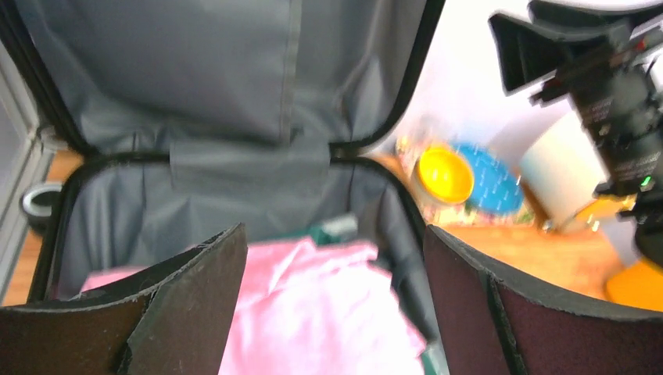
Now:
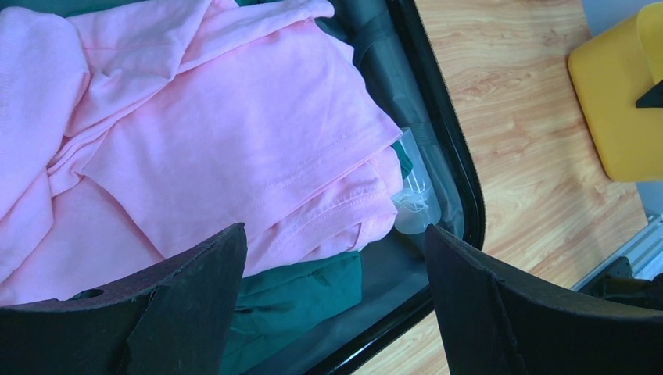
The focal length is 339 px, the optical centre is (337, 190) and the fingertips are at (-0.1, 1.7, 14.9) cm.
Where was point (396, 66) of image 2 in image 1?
[426, 291]
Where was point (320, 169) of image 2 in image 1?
[359, 370]
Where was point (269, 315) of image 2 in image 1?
out of view
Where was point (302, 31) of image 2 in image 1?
[354, 269]
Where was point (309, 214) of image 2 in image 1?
out of view
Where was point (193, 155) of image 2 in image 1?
[271, 347]
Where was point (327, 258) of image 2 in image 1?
out of view
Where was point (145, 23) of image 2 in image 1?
[260, 259]
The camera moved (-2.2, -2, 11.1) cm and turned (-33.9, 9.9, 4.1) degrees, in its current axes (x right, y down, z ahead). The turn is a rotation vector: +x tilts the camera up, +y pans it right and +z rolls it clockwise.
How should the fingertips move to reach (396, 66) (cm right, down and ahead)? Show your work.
In image 1: (426, 291)
Lens distortion: small
Corrected for the turn = (426, 291) rotated by (33.9, -9.9, -4.1) degrees = (364, 80)
Shift in x = 364 - 396 = -32 px
Pixels from centre = 364 - 337 = 27 px
Depth = (focal length * move right - pixels from centre * move ahead) / shift = (339 * (-2.2) - 27 * 11.1) / (-32) = (-745.8 - 299.7) / (-32) = -1045.5 / (-32) = 32.7 cm
Right of the camera = (x - centre x) * depth / focal length = (396 - 337) * 32.7 / 339 = 5.7 cm
Down from the camera = (y - centre y) * depth / focal length = (66 - 190) * 32.7 / 339 = -12.0 cm
Offset = (right, down, depth) - fingertips = (5.7, -12.0, 32.7) - (-0.1, 1.7, 14.9) = (5.8, -13.7, 17.8) cm
If I closed now, would that point be between the fingertips? no
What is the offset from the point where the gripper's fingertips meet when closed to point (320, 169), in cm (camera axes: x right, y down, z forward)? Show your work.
In image 1: (359, 370)
Lens distortion: small
Corrected for the turn = (359, 370) rotated by (33.9, -9.9, -4.1) degrees = (304, 155)
Shift in x = 304 - 320 = -16 px
Pixels from centre = 304 - 337 = -33 px
Depth = (focal length * move right - pixels from centre * move ahead) / shift = (339 * (-2.2) - (-33) * 11.1) / (-16) = (-745.8 - (-366.3)) / (-16) = -379.5 / (-16) = 23.7 cm
Right of the camera = (x - centre x) * depth / focal length = (320 - 337) * 23.7 / 339 = -1.2 cm
Down from the camera = (y - centre y) * depth / focal length = (169 - 190) * 23.7 / 339 = -1.5 cm
Offset = (right, down, depth) - fingertips = (-1.2, -1.5, 23.7) - (-0.1, 1.7, 14.9) = (-1.1, -3.2, 8.8) cm
If I closed now, would that point be between the fingertips? no
